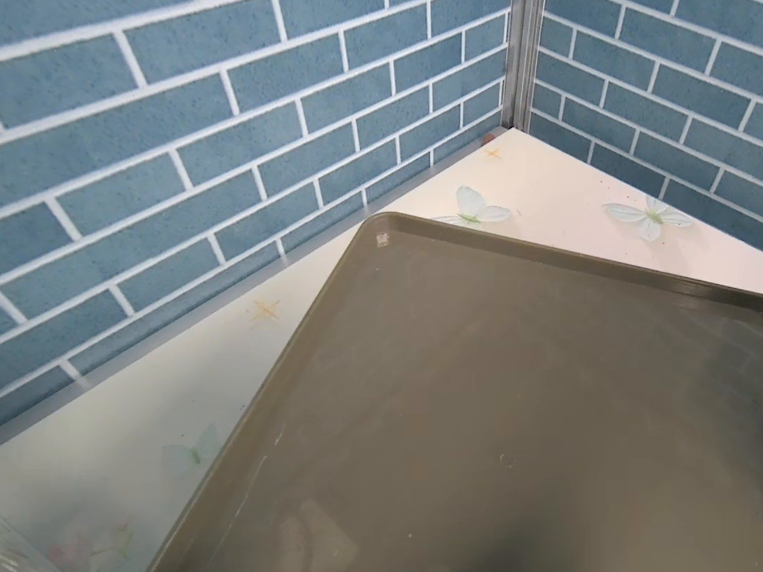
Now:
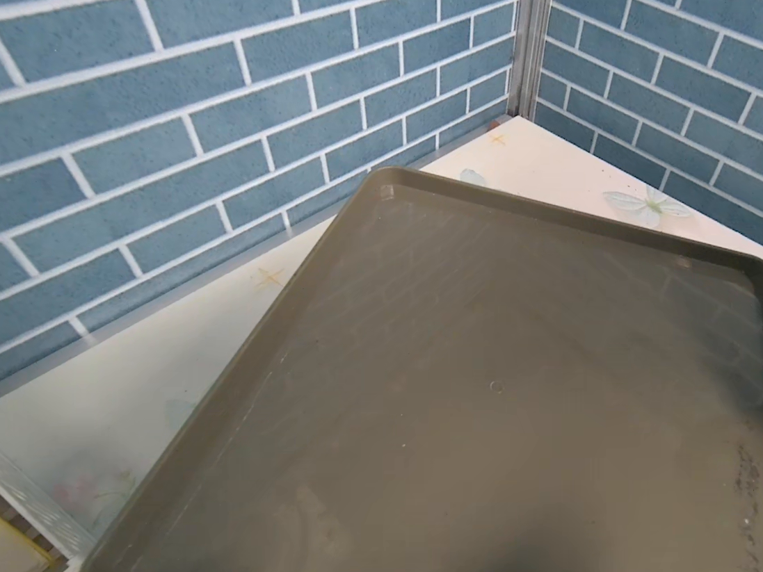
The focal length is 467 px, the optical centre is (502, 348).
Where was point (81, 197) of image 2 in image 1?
[68, 240]
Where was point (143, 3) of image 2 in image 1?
[124, 40]
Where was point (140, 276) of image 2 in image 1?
[132, 315]
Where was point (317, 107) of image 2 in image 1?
[308, 132]
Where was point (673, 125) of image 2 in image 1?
[671, 133]
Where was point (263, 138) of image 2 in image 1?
[253, 168]
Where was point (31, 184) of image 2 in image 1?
[15, 231]
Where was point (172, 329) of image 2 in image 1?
[166, 369]
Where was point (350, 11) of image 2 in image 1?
[339, 34]
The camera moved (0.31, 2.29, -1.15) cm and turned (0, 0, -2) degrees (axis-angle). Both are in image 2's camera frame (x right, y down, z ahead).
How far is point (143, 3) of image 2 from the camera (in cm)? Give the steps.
Match in image 1: (124, 40)
Lens distortion: small, but non-square pixels can throw off triangulation
Estimated depth ≈ 33.2 cm
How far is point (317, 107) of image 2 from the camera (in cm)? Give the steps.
Match in image 1: (308, 132)
Lens distortion: small, but non-square pixels can throw off triangulation
Estimated depth ≈ 48.2 cm
